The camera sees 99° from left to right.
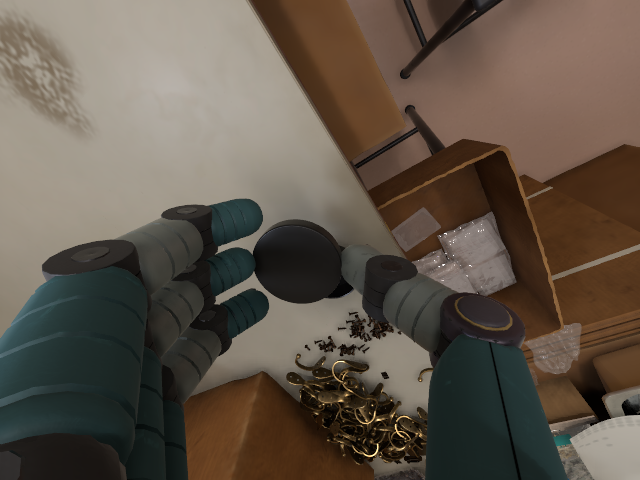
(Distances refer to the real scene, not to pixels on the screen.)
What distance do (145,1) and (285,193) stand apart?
181 millimetres

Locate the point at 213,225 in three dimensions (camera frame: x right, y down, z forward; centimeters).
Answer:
(-6.0, -0.8, 15.3)

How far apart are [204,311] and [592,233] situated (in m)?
0.862

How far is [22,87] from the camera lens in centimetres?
24.6

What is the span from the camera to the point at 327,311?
1.156 feet

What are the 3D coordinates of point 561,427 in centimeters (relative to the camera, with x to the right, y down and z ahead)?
(46.3, 36.0, 52.3)

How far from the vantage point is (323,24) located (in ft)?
1.330

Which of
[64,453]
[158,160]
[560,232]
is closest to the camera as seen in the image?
[64,453]

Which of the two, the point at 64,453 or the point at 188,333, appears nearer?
the point at 64,453

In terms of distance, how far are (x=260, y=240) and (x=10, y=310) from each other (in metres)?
0.479

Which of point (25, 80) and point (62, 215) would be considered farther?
point (62, 215)

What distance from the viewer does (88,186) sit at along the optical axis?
291mm

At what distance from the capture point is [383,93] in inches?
17.46

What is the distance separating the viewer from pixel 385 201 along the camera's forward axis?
0.383 metres

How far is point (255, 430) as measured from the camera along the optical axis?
35.9cm

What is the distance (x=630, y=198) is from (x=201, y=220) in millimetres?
1071

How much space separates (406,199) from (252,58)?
14.44 inches

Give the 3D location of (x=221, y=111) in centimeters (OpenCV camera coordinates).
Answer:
(-8.8, -11.5, 24.3)

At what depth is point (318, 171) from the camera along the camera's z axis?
263 mm

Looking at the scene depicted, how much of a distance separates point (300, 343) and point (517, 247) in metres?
0.404

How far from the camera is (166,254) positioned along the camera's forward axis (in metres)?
0.121

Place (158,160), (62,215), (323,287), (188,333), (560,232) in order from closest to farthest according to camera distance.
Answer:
(188,333), (323,287), (158,160), (62,215), (560,232)
